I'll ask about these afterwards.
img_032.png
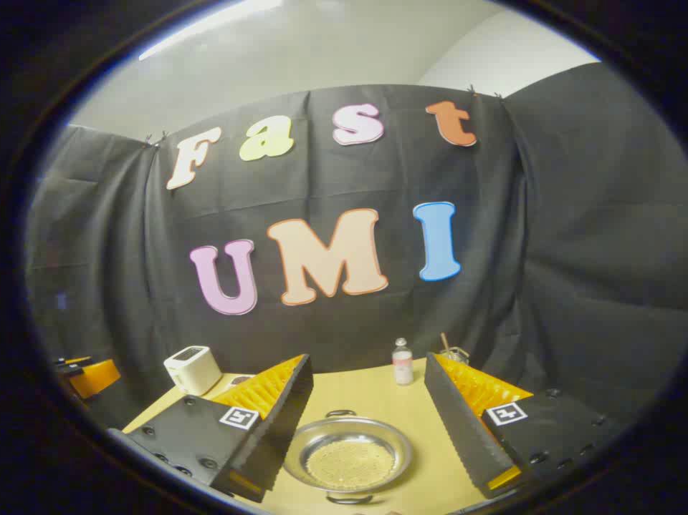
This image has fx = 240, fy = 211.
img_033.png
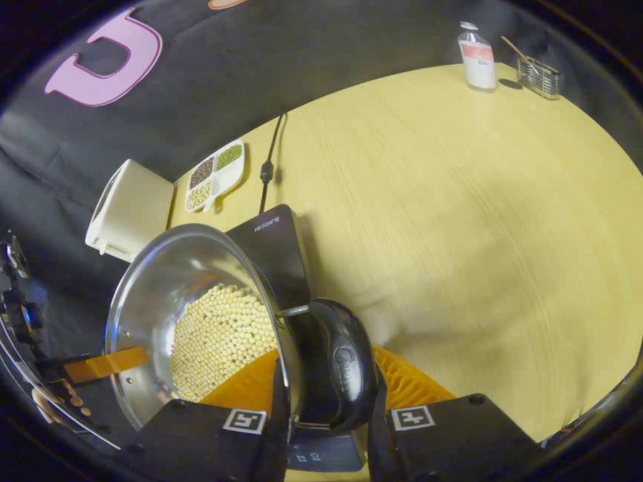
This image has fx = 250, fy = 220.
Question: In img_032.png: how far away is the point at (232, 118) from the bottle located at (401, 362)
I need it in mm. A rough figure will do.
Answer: 1235

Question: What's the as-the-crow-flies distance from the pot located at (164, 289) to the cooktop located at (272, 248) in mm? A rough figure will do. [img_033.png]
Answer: 152

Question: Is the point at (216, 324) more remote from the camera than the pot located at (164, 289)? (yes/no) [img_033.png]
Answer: no

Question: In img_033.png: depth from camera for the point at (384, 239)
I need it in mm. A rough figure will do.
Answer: 257

